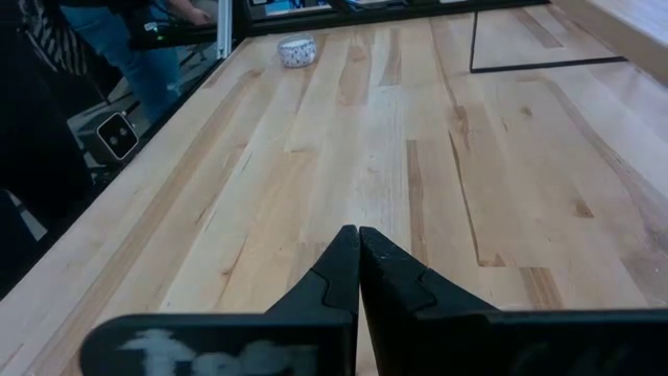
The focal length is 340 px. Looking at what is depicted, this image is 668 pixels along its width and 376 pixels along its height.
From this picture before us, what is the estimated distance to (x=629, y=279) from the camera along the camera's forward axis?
0.678 feet

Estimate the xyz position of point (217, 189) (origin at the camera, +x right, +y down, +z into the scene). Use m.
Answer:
(-0.113, 0.003, 0.337)

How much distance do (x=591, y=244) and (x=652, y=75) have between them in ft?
0.464

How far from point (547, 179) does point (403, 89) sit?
0.706 ft

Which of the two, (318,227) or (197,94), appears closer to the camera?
(318,227)

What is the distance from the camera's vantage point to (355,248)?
0.286ft

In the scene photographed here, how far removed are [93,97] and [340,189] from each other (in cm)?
326.8

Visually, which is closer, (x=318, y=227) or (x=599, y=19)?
(x=599, y=19)

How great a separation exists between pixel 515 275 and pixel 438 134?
0.173 meters

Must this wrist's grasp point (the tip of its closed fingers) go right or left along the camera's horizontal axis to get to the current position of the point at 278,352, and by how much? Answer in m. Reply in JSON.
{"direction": "left", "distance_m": 0.016}

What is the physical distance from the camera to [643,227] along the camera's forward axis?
0.233 metres

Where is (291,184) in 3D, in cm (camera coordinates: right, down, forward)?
(-3.9, -0.2, 32.7)

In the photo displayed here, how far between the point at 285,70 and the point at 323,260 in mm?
516

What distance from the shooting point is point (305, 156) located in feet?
1.176

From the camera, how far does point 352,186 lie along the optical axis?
31.1 centimetres

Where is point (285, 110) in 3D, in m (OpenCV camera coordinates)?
(-0.061, -0.100, 0.444)

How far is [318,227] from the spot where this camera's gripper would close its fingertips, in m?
0.172

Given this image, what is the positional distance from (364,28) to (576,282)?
0.577m

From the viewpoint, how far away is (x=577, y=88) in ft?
1.246

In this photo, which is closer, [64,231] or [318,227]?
[318,227]

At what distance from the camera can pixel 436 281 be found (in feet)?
0.229

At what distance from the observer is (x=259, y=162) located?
363 mm

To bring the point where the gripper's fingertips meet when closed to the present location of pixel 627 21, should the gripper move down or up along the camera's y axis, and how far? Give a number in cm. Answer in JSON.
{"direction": "up", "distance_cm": 8.7}

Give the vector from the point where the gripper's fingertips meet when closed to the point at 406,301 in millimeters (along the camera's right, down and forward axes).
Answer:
(4, 3, -45)

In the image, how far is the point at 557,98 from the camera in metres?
0.369

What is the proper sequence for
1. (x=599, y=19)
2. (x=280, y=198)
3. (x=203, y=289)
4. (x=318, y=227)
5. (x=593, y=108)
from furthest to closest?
(x=593, y=108)
(x=280, y=198)
(x=318, y=227)
(x=203, y=289)
(x=599, y=19)

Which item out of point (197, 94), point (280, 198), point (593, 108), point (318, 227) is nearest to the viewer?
point (318, 227)
